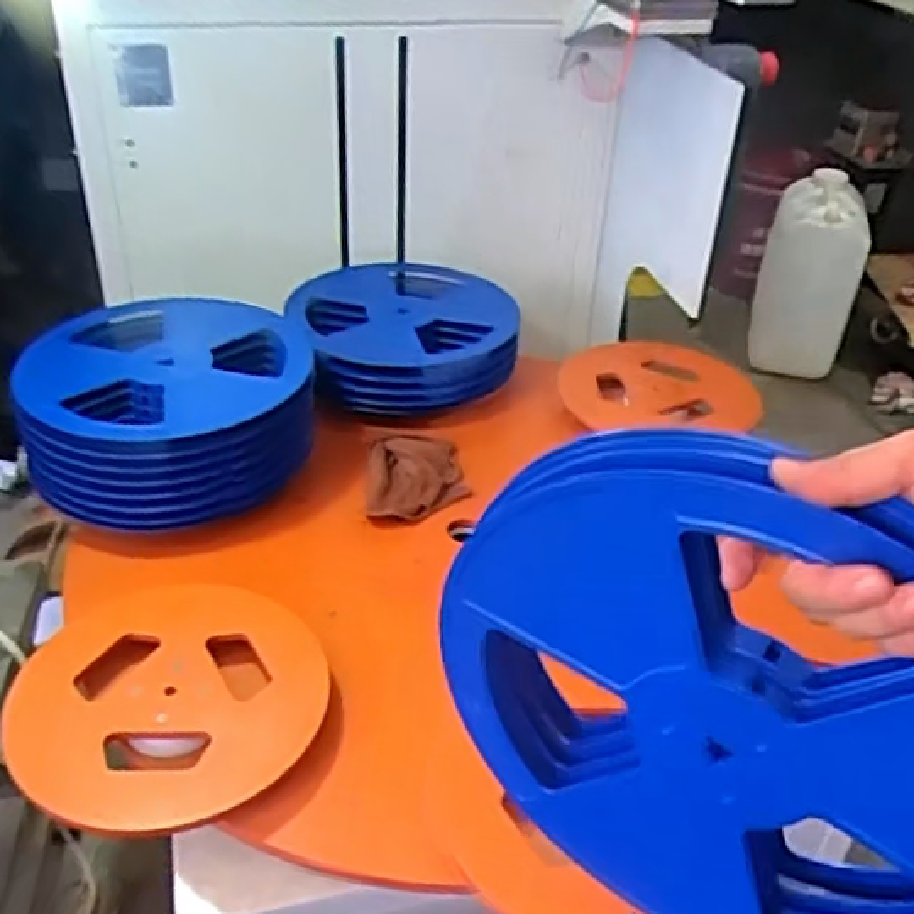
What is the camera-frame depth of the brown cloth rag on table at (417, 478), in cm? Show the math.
Edges: (365, 490), (470, 490)
True size across the view ≈ 12.7 cm
Apparent size = 470 - 365 = 105 px
Focal length ≈ 970 px
Distance = focal length * true size / apparent size = 970 * 12.7 / 105 = 117.3 cm
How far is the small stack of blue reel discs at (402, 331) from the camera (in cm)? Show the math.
Edges: (285, 313), (519, 313)
True size across the view ≈ 33.3 cm
Apparent size = 519 - 285 = 234 px
Distance = focal length * true size / apparent size = 970 * 33.3 / 234 = 138.0 cm
